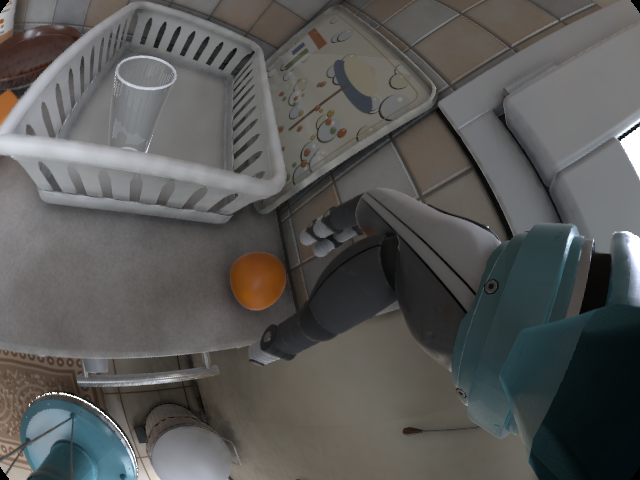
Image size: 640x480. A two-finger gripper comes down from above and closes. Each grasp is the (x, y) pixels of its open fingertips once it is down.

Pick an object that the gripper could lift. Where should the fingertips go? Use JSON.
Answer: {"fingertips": [[238, 248], [274, 312]]}

